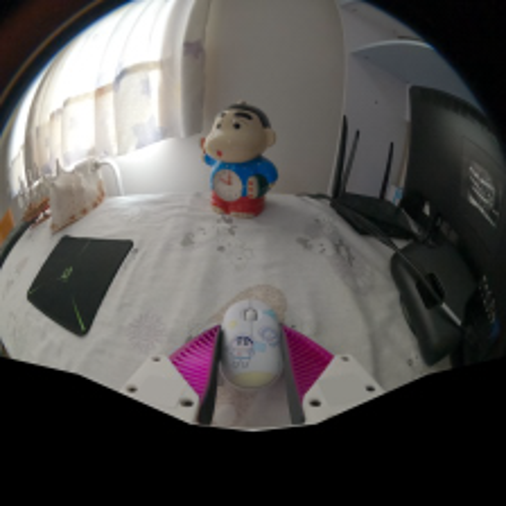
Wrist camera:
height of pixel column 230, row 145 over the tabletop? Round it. 15 centimeters.
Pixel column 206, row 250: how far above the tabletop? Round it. 0 centimeters.
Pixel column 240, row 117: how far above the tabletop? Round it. 19 centimeters.
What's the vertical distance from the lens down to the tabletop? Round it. 20 centimeters.
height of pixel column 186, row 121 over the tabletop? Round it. 18 centimeters.
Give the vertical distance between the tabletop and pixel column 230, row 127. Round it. 18 centimeters.
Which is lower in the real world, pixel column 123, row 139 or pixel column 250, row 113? Pixel column 123, row 139.
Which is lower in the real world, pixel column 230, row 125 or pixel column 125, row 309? Pixel column 125, row 309.
